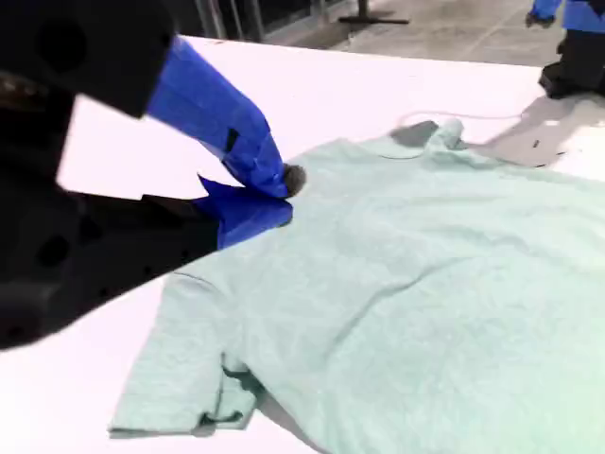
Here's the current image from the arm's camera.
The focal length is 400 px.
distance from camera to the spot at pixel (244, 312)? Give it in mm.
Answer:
214mm
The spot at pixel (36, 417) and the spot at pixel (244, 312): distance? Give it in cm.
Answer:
10cm
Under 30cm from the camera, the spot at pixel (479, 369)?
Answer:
yes
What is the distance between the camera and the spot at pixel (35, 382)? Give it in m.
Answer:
0.21m
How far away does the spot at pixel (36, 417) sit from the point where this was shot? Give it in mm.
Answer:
192mm
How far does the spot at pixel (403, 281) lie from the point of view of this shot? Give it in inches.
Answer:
8in
